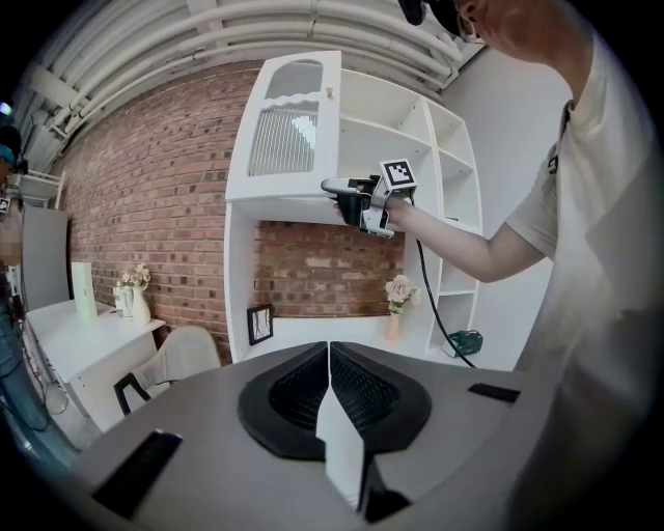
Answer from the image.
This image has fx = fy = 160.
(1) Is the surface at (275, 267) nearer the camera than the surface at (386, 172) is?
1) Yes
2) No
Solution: 2
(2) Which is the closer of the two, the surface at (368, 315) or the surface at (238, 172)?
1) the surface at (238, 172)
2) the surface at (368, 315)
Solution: 1
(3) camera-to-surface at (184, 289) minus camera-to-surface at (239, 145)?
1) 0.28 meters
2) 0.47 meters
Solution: 1
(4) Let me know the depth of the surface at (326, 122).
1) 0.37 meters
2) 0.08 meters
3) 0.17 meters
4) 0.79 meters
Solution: 1
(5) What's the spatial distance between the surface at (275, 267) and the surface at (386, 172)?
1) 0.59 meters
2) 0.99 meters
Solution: 1
